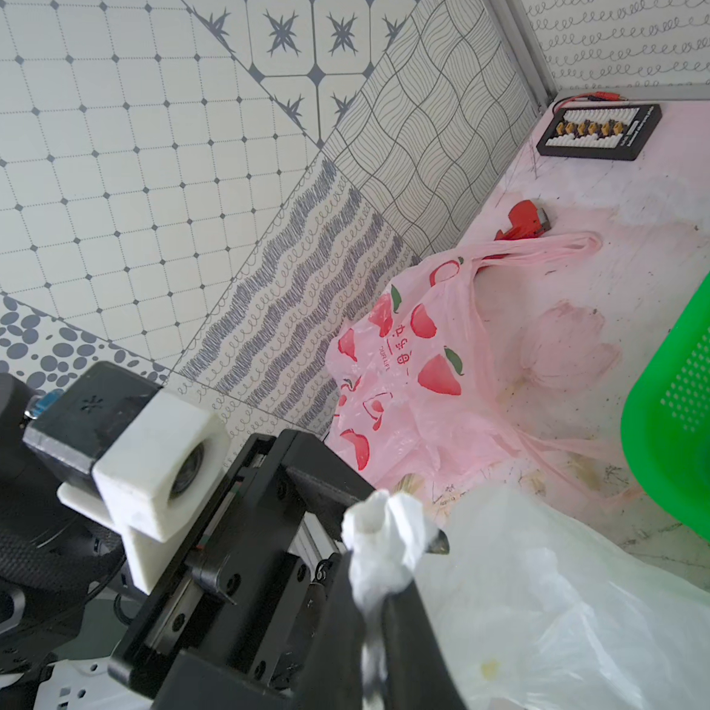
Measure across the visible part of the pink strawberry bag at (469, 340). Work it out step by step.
Real size: about 26.6 cm
Endpoints: (460, 246), (483, 472)
Apparent size = sqrt((483 - 460)^2 + (472 - 246)^2) = 227 px
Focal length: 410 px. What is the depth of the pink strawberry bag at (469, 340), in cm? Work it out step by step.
Distance from the camera = focal length * real size / apparent size = 410 * 26.6 / 227 = 48.0 cm
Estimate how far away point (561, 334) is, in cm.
49.1
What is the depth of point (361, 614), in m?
0.073
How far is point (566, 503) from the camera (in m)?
0.414
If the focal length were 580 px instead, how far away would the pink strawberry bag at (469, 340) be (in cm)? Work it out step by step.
Distance from the camera = focal length * real size / apparent size = 580 * 26.6 / 227 = 68.0 cm
